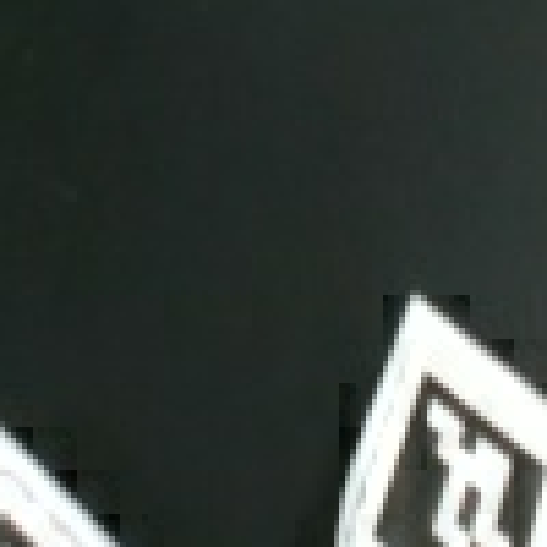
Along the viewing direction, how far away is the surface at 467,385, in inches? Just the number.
5.3
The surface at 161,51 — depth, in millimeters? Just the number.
177
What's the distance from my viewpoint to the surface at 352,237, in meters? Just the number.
0.161
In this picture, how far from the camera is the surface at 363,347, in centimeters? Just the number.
15.1
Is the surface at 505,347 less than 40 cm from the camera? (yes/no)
Yes
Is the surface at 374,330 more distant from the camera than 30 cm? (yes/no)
No
